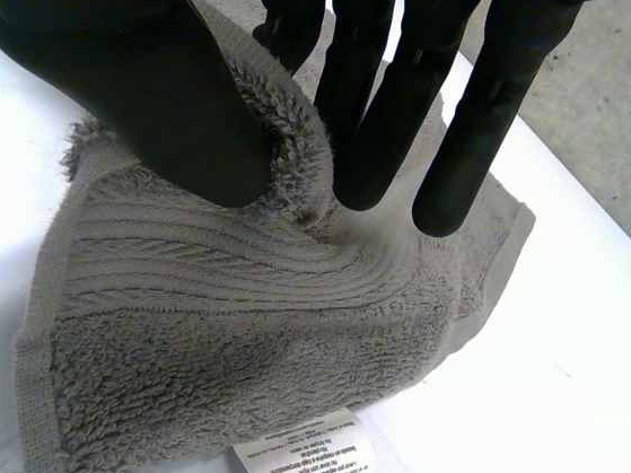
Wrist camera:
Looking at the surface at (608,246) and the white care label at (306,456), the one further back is the surface at (608,246).
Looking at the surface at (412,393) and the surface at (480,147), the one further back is the surface at (412,393).
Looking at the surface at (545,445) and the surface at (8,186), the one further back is the surface at (545,445).
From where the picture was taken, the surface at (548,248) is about 15.3 in away.
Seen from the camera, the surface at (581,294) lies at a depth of 14.8 in.
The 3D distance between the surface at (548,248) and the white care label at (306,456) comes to 12.4 in.
